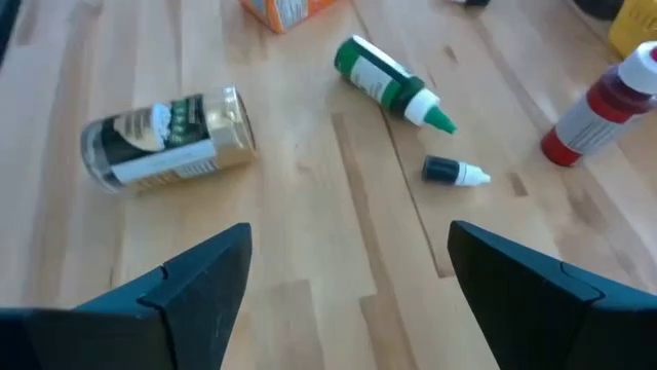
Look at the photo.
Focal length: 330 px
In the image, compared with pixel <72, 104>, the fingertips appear lower.
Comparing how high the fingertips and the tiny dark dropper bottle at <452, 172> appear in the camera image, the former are lower.
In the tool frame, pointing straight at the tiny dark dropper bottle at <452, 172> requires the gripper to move down.
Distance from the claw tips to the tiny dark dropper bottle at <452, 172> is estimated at 6 inches.
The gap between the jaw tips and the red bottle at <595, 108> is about 8 inches.
